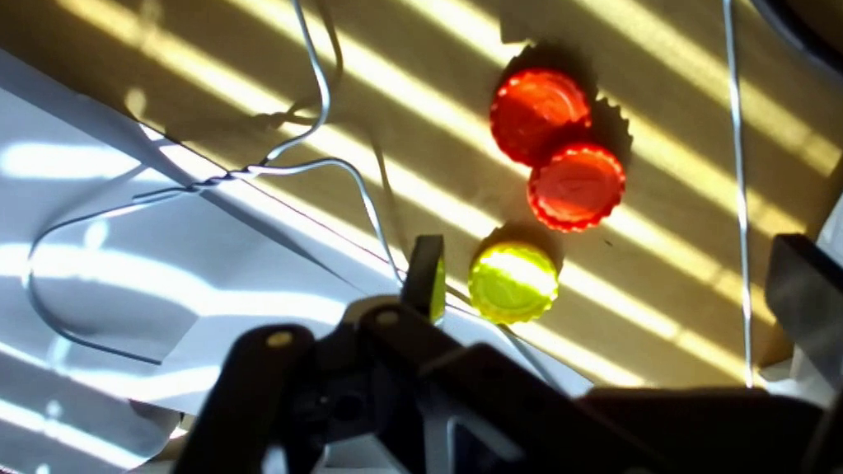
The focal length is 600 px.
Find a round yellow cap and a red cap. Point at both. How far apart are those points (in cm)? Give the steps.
Round yellow cap: pixel (512, 283), depth ≈ 20.7 cm
Red cap: pixel (575, 192), depth ≈ 19.3 cm
Difference across the image ≈ 3.7 cm
Depth difference = 20.7 - 19.3 = 1.4 cm
Distance = √(difference across the image² + depth difference²) = √(3.7² + 1.4²) = 4.0 cm
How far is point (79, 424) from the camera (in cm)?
21.1
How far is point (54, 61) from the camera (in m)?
0.175
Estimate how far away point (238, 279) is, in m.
0.204
